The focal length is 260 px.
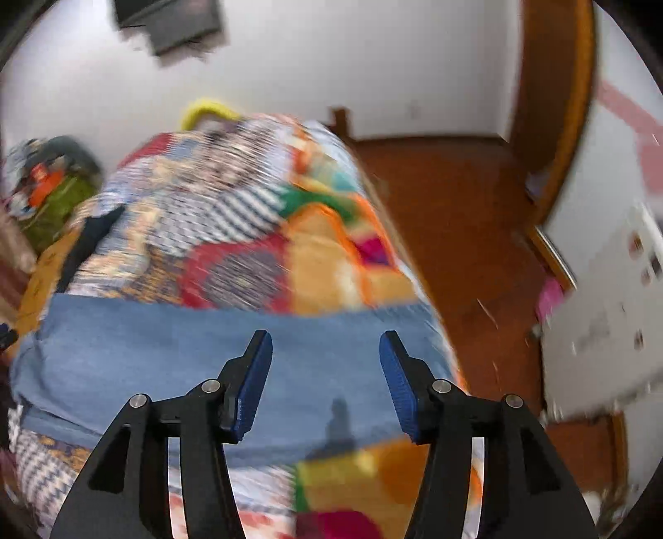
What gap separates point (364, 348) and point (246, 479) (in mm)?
176

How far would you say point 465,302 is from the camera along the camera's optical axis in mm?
784

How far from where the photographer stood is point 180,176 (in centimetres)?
53.7

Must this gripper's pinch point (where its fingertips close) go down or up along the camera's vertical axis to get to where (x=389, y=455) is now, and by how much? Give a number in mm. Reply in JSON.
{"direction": "down", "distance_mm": 125}

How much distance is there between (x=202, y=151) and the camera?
1.929 feet

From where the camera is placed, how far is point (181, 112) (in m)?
1.09

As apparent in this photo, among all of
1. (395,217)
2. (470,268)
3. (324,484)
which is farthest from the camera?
(395,217)

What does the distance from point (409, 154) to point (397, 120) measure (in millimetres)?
255

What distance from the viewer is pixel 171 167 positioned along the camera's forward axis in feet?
1.84

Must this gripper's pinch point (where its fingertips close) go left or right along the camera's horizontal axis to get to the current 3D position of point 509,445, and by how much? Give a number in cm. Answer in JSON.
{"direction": "right", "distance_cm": 4.6}

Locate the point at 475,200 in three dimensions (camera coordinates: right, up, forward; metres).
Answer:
(0.778, 0.381, 1.106)

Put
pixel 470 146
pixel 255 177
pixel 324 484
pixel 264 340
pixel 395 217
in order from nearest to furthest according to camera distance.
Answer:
pixel 264 340, pixel 324 484, pixel 255 177, pixel 395 217, pixel 470 146

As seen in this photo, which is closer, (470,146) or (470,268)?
(470,268)

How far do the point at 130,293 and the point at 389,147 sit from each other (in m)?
1.63

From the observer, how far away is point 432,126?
1.45m

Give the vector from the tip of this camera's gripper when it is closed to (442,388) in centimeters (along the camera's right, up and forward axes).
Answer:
(3.6, 0.1, -6.2)

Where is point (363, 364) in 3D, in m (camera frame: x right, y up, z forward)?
(0.040, -0.087, 0.237)

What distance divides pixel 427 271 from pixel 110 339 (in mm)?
923

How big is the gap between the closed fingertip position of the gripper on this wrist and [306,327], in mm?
129

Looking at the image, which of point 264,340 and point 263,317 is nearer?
point 264,340

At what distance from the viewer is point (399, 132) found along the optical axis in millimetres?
1479

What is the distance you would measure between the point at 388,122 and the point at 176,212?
149.8 centimetres

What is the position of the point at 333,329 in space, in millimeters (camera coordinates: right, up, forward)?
(11, -56, 255)

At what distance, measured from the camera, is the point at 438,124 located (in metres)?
1.44

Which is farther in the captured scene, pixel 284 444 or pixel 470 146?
pixel 470 146

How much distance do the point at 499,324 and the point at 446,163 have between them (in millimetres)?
1071

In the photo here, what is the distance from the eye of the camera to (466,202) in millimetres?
1103
